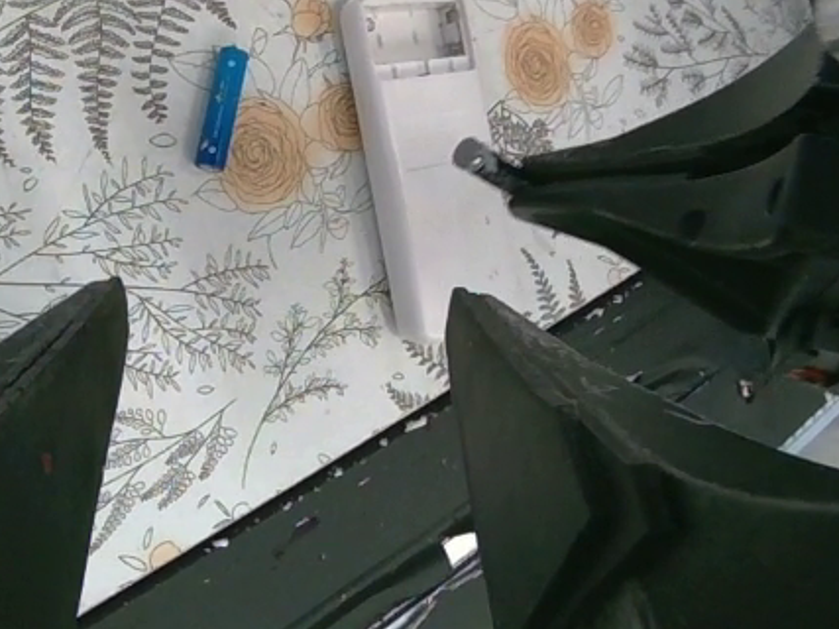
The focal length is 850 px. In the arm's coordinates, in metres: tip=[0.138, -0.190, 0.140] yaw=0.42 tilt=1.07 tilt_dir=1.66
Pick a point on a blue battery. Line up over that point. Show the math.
Blue battery: pixel (230, 59)
Where the gripper would land: (77, 305)
Offset right in the image ~ 0.047 m
Offset up in the image ~ 0.082 m
Image right, in the arm's axes = (cos(yaw), sin(yaw)) = (cos(0.42), sin(0.42)) = (0.913, 0.408)
Image up, in the arm's axes = (-sin(yaw), cos(yaw)) = (-0.408, 0.913)
Move = offset right * image right + offset up * image up = 0.047 * (0.913, 0.408) + 0.082 * (-0.408, 0.913) = (0.009, 0.094) m
New position = tip + move = (0.138, -0.190) + (0.009, 0.094) = (0.147, -0.096) m
Distance to move = sqrt(0.009**2 + 0.094**2) = 0.094 m
Lined up before moving (within 0.02 m)? 0.094 >= 0.02, so no
